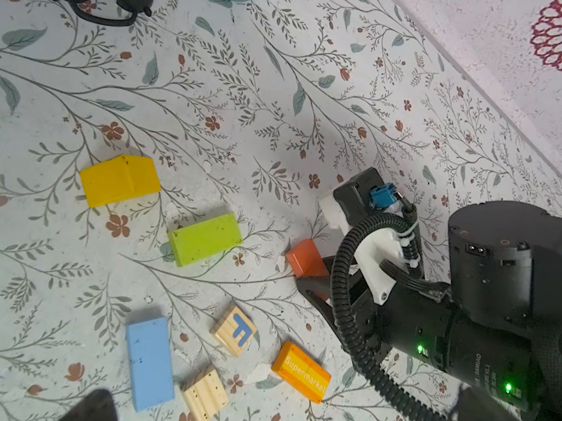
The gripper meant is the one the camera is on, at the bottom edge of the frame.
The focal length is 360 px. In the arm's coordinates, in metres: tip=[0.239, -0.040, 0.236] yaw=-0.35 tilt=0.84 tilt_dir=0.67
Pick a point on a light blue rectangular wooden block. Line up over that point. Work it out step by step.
Light blue rectangular wooden block: pixel (148, 335)
Spot straight below the gripper: (144, 331)
Offset right in the picture ≈ 0.003 m
Offset up in the picture ≈ -0.002 m
Picture right, in the arm's axes = (cos(yaw), sin(yaw)) = (cos(-0.35), sin(-0.35)) = (0.939, -0.343)
Picture up, in the arm's axes = (-sin(yaw), cos(yaw)) = (0.343, 0.939)
Move = offset right * picture right + offset up * picture up = 0.003 * (0.939, -0.343) + (-0.002) * (0.343, 0.939) = (0.002, -0.003) m
New position = tip + move = (0.239, -0.040) + (0.002, -0.003) = (0.241, -0.043) m
Length of the move = sqrt(0.002^2 + (-0.003)^2) = 0.004 m
Lined up before moving (within 0.02 m)? 0.004 < 0.02, so yes
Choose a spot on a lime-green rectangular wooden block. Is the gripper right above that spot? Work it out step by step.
Lime-green rectangular wooden block: pixel (205, 239)
Spot straight below the gripper: (144, 331)
Offset right in the picture ≈ 0.045 m
Offset up in the picture ≈ 0.071 m
Picture right, in the arm's axes = (cos(yaw), sin(yaw)) = (cos(-0.35), sin(-0.35)) = (0.939, -0.343)
Picture up, in the arm's axes = (-sin(yaw), cos(yaw)) = (0.343, 0.939)
Move = offset right * picture right + offset up * picture up = 0.045 * (0.939, -0.343) + 0.071 * (0.343, 0.939) = (0.067, 0.051) m
New position = tip + move = (0.239, -0.040) + (0.067, 0.051) = (0.306, 0.011) m
Length of the move = sqrt(0.067^2 + 0.051^2) = 0.084 m
Lined up (within 0.02 m)? 0.084 >= 0.02, so no
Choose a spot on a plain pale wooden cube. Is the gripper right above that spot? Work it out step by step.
Plain pale wooden cube: pixel (205, 395)
Spot straight below the gripper: (144, 331)
Offset right in the picture ≈ 0.051 m
Offset up in the picture ≈ -0.049 m
Picture right, in the arm's axes = (cos(yaw), sin(yaw)) = (cos(-0.35), sin(-0.35)) = (0.939, -0.343)
Picture up, in the arm's axes = (-sin(yaw), cos(yaw)) = (0.343, 0.939)
Move = offset right * picture right + offset up * picture up = 0.051 * (0.939, -0.343) + (-0.049) * (0.343, 0.939) = (0.031, -0.064) m
New position = tip + move = (0.239, -0.040) + (0.031, -0.064) = (0.270, -0.104) m
Length of the move = sqrt(0.031^2 + (-0.064)^2) = 0.071 m
Lined up (within 0.02 m)? 0.071 >= 0.02, so no
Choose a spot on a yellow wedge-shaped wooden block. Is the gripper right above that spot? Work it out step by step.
Yellow wedge-shaped wooden block: pixel (120, 179)
Spot straight below the gripper: (144, 331)
Offset right in the picture ≈ -0.029 m
Offset up in the picture ≈ 0.109 m
Picture right, in the arm's axes = (cos(yaw), sin(yaw)) = (cos(-0.35), sin(-0.35)) = (0.939, -0.343)
Picture up, in the arm's axes = (-sin(yaw), cos(yaw)) = (0.343, 0.939)
Move = offset right * picture right + offset up * picture up = -0.029 * (0.939, -0.343) + 0.109 * (0.343, 0.939) = (0.010, 0.112) m
New position = tip + move = (0.239, -0.040) + (0.010, 0.112) = (0.249, 0.072) m
Length of the move = sqrt(0.010^2 + 0.112^2) = 0.112 m
Lined up (within 0.02 m)? 0.112 >= 0.02, so no
